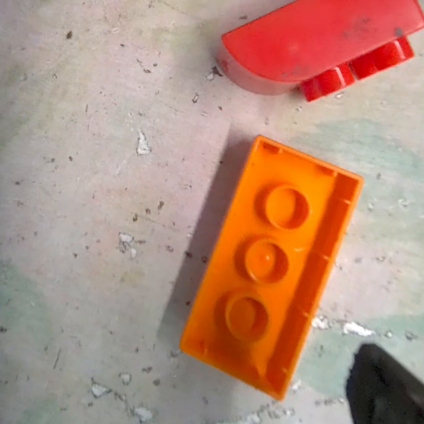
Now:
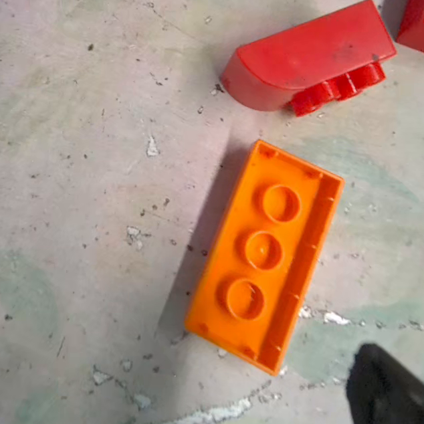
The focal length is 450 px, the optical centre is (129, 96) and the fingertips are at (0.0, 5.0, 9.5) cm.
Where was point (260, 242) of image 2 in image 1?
[264, 252]
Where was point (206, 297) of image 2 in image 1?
[205, 311]
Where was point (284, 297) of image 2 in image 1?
[293, 312]
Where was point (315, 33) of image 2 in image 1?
[321, 8]
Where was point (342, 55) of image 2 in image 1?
[356, 33]
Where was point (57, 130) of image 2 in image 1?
[38, 131]
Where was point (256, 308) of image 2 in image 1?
[260, 326]
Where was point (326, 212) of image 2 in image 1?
[340, 216]
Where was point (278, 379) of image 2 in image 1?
[290, 395]
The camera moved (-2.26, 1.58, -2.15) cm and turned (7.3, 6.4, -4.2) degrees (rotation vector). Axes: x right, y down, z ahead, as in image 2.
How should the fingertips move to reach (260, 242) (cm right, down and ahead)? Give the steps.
In image 1: (264, 252)
Lens distortion: small
Without the rotation = (264, 252) rotated by (-7.3, -6.4, 4.2) degrees = (202, 323)
Disparity in y = 323 - 242 = 81 px
Pixels from centre = 323 - 96 = 227 px
Depth = (focal length × move down - pixels from centre × move ahead) / disparity = (450 × 1.58 - 227 × (-2.15)) / 81 = (711 - (-488.05)) / 81 = 1199.05 / 81 = 14.8 cm
Right of the camera ≈ 4.3 cm
Down from the camera ≈ 4.5 cm
From the fingertips = (right, down, depth) - fingertips = (4.3, 4.5, 14.8) - (0.0, 5.0, 9.5) = (4.3, -0.5, 5.3) cm
Would the fingertips close on that exact spot? no
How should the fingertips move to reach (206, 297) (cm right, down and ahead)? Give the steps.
In image 1: (205, 311)
Lens distortion: small
Without the rotation = (205, 311) rotated by (-7.3, -6.4, 4.2) degrees = (139, 387)
Disparity in y = 387 - 297 = 90 px
Pixels from centre = 387 - 96 = 291 px
Depth = (focal length × move down - pixels from centre × move ahead) / disparity = (450 × 1.58 - 291 × (-2.15)) / 90 = (711 - (-625.65)) / 90 = 1336.65 / 90 = 14.9 cm
Right of the camera ≈ 2.6 cm
Down from the camera ≈ 6.2 cm
From the fingertips = (right, down, depth) - fingertips = (2.6, 6.2, 14.9) - (0.0, 5.0, 9.5) = (2.6, 1.2, 5.4) cm
Would the fingertips close on that exact spot? no
